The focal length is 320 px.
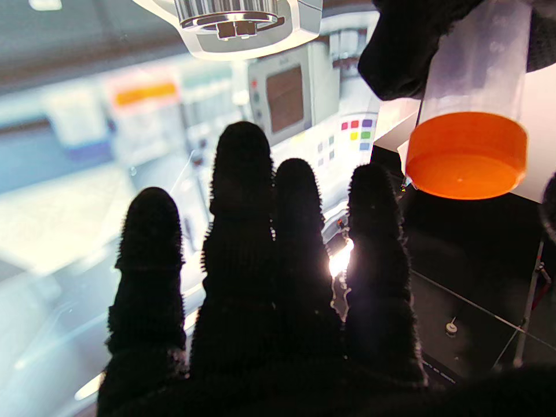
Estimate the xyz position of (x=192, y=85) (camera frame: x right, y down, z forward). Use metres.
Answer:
(-0.175, -0.254, 0.662)

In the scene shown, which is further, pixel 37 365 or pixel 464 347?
pixel 464 347

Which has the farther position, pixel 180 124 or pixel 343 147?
pixel 343 147

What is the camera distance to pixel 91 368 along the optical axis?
70.2 centimetres

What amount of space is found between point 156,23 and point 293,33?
16.48 inches

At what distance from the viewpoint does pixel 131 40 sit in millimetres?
549

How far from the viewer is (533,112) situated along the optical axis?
110.59 inches

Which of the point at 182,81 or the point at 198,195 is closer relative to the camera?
the point at 182,81

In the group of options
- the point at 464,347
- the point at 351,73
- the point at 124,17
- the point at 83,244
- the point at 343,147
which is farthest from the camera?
the point at 464,347

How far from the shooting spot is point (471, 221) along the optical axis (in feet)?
10.960

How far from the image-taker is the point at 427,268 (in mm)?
3314

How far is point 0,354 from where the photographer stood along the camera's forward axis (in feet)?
1.846

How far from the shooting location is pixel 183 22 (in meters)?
0.606

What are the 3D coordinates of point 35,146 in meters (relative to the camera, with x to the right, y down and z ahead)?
(-0.372, -0.096, 0.503)

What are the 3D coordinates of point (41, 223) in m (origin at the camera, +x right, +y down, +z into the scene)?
(-0.392, 0.024, 0.542)

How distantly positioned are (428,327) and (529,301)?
0.968m

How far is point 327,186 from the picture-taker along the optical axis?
1.325 meters

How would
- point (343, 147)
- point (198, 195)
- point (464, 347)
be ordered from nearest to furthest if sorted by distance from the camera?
point (198, 195) < point (343, 147) < point (464, 347)

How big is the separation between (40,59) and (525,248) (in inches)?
154.42

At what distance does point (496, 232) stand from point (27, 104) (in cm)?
385.4

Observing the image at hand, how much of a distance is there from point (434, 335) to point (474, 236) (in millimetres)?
1121

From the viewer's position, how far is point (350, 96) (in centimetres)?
120.9

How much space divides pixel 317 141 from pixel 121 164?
2.322 feet
